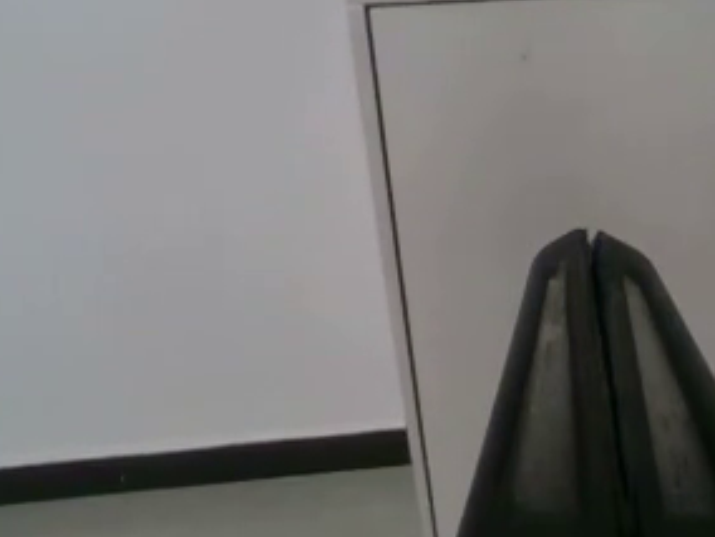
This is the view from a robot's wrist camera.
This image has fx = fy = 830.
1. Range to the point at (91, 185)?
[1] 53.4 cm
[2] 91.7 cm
[2]
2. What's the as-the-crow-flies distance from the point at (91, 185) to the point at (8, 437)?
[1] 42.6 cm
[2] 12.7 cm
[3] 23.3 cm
[1]
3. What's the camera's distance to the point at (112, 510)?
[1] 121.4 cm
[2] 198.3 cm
[1]
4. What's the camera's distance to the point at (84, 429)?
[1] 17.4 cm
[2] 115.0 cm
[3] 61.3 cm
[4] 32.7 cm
[2]
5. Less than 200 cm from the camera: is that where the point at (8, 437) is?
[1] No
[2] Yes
[2]
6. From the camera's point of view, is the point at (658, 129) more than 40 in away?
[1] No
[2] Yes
[1]
